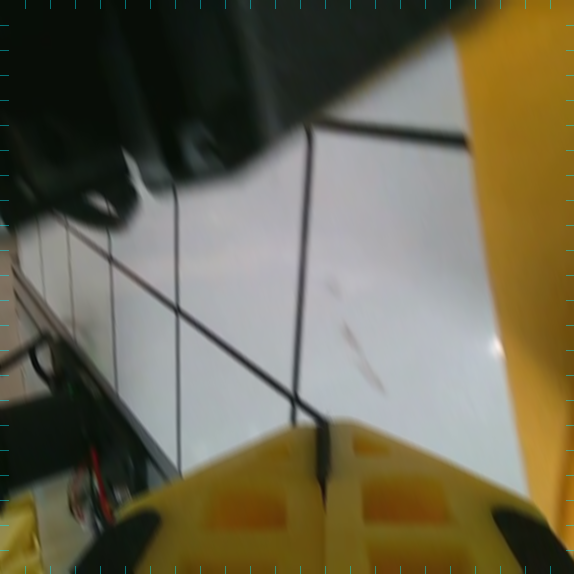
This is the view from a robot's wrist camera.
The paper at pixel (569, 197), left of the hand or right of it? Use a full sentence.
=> To reach the paper at pixel (569, 197), the hand has to go right.
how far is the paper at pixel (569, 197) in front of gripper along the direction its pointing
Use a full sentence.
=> In the pointing direction, the distance still to close between the jaws and the paper at pixel (569, 197) is 3.4 centimetres.
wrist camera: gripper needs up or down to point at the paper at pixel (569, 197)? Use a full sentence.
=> Pointing the TCP at the paper at pixel (569, 197) means moving it in the image up.
